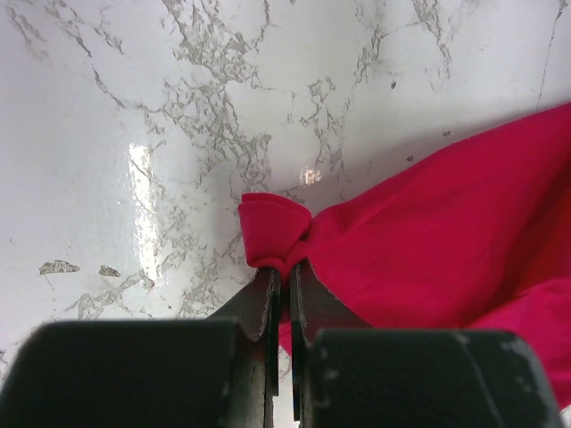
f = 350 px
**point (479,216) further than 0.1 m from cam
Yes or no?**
Yes

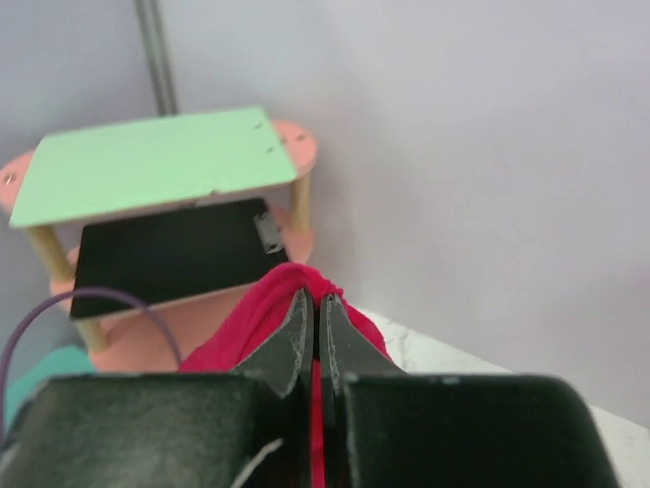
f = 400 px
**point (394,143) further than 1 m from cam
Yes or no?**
No

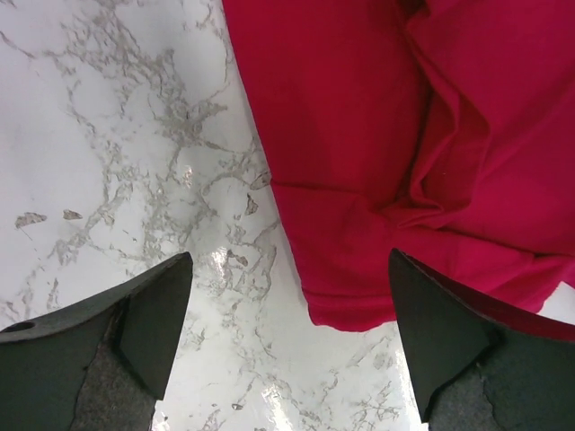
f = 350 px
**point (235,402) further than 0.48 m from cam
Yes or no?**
No

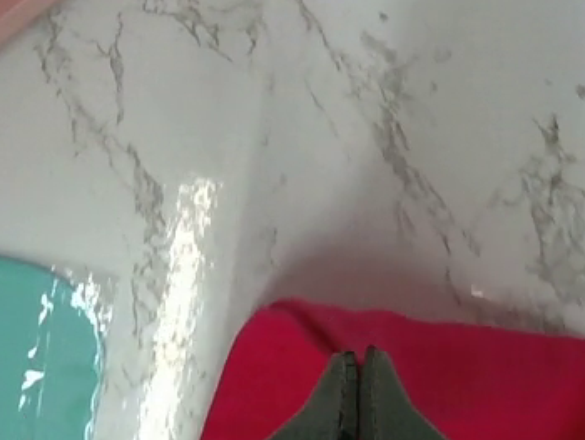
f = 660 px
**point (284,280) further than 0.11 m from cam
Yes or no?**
Yes

